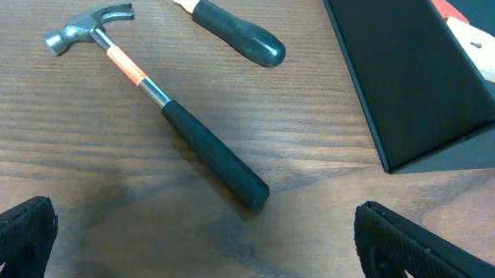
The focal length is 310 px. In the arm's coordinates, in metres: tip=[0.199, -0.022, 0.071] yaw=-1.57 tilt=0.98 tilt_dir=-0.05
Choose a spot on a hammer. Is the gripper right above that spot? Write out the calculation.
Hammer: at (83, 30)
Spot straight below the gripper: (194, 245)
Error right in the image ≈ -0.082 m
Error up in the image ≈ 0.136 m
Image right, in the arm's axes = (cos(yaw), sin(yaw)) = (cos(-1.57), sin(-1.57)) = (0.001, -1.000)
Image up, in the arm's axes = (-sin(yaw), cos(yaw)) = (1.000, 0.001)
Move = error right × image right + error up × image up = -0.082 × (0.001, -1.000) + 0.136 × (1.000, 0.001) = (0.136, 0.082) m
Goal = tip + move = (0.199, -0.022) + (0.136, 0.082) = (0.335, 0.060) m
Distance to move = √(0.136² + 0.082²) = 0.159 m
Lined up (within 0.02 m)? 0.159 ≥ 0.02, so no
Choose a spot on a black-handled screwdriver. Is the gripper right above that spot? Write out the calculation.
Black-handled screwdriver: at (249, 39)
Spot straight below the gripper: (194, 245)
Error right in the image ≈ 0.035 m
Error up in the image ≈ 0.133 m
Image right, in the arm's axes = (cos(yaw), sin(yaw)) = (cos(-1.57), sin(-1.57)) = (0.001, -1.000)
Image up, in the arm's axes = (-sin(yaw), cos(yaw)) = (1.000, 0.001)
Move = error right × image right + error up × image up = 0.035 × (0.001, -1.000) + 0.133 × (1.000, 0.001) = (0.133, -0.035) m
Goal = tip + move = (0.199, -0.022) + (0.133, -0.035) = (0.332, -0.057) m
Distance to move = √(0.133² + (-0.035)²) = 0.138 m
Lined up (within 0.02 m)? 0.138 ≥ 0.02, so no
